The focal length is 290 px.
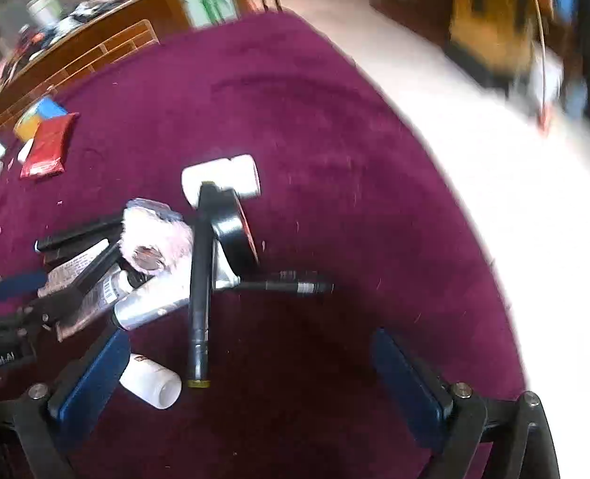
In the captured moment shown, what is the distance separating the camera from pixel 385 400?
0.160m

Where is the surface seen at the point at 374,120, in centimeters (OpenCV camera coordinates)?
(8.4, -11.9, 27.0)

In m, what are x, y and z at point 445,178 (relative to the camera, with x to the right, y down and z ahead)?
(0.137, -0.054, 0.233)

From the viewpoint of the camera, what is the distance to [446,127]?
48.93 inches

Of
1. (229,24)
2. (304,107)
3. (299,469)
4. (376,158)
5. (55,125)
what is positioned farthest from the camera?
(229,24)

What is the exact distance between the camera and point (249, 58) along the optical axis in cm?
37.3

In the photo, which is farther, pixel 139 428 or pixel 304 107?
pixel 304 107

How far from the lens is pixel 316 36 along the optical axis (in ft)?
1.277

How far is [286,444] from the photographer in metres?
0.153

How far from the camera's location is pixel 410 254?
0.203 meters

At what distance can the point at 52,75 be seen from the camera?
2.403 feet

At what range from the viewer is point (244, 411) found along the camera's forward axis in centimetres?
16.6

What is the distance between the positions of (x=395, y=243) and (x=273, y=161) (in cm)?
13.2

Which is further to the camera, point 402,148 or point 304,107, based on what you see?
point 304,107

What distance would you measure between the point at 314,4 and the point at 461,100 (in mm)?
1925

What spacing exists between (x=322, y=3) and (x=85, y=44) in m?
2.526

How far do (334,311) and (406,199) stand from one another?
108 millimetres

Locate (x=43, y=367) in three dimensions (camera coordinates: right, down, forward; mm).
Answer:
(-240, 128, 183)

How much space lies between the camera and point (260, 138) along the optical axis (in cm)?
28.2

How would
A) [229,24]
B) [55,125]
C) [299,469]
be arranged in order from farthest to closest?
[229,24]
[55,125]
[299,469]

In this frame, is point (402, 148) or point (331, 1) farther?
point (331, 1)

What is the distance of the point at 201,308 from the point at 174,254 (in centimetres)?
5.6

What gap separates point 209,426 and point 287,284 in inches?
4.47
